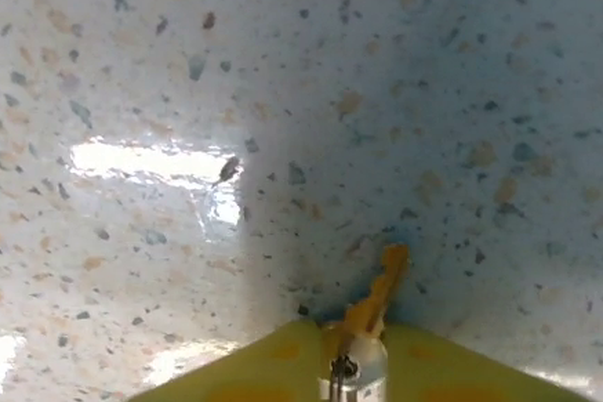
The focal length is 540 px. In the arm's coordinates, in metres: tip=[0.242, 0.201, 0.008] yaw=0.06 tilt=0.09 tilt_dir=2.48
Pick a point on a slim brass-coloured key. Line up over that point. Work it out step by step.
Slim brass-coloured key: at (378, 290)
Going straight down, the gripper lands at: (354, 346)
Error right in the picture: about 0.004 m
Error up in the picture: about 0.013 m
Picture right, in the arm's axes = (cos(yaw), sin(yaw)) = (cos(0.06), sin(0.06)) = (0.998, 0.060)
Picture up, in the arm's axes = (-sin(yaw), cos(yaw)) = (-0.060, 0.998)
Move = error right * picture right + error up * picture up = 0.004 * (0.998, 0.060) + 0.013 * (-0.060, 0.998) = (0.003, 0.013) m
Target = tip + move = (0.242, 0.201) + (0.003, 0.013) = (0.245, 0.214) m
Distance to move = sqrt(0.003^2 + 0.013^2) = 0.013 m
Already lined up (within 0.02 m)? 0.013 < 0.02, so yes
